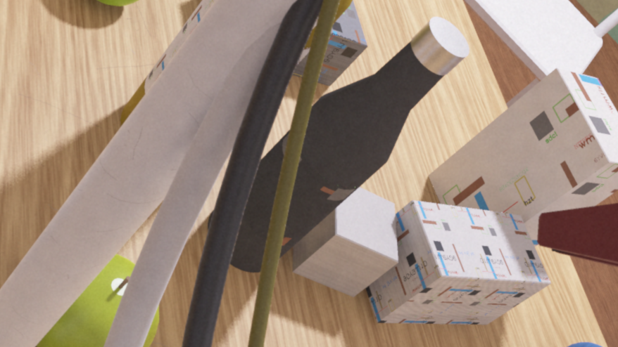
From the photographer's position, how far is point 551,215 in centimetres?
29.6

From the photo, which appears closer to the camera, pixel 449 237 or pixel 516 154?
pixel 449 237

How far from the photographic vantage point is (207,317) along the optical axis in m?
0.248

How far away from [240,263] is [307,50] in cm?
16.2

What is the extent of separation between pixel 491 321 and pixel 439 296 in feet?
0.364

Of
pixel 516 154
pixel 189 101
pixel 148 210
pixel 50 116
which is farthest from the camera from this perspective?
pixel 516 154

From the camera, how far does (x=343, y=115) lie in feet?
1.764

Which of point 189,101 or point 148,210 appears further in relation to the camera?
point 148,210

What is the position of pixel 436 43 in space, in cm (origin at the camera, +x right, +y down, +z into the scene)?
(7.2, -7.4, 49.7)

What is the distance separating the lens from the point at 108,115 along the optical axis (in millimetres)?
641

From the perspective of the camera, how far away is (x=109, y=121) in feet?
2.092

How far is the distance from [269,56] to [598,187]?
556 mm

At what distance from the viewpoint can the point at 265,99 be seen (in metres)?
0.239

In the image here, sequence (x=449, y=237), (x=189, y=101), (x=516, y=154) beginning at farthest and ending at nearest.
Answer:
(x=516, y=154)
(x=449, y=237)
(x=189, y=101)

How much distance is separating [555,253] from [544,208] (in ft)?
0.583

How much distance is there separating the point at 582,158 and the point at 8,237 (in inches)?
17.51

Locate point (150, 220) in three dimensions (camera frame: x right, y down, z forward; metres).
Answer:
(-0.110, 0.032, 0.607)

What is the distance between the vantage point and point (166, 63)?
0.597 metres

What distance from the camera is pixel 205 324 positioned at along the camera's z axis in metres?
0.248

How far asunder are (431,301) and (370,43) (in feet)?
1.118

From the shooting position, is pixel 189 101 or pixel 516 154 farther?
pixel 516 154

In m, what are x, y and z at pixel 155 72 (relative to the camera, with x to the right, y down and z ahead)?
(-0.107, -0.070, 0.610)

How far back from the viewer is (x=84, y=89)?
641 millimetres
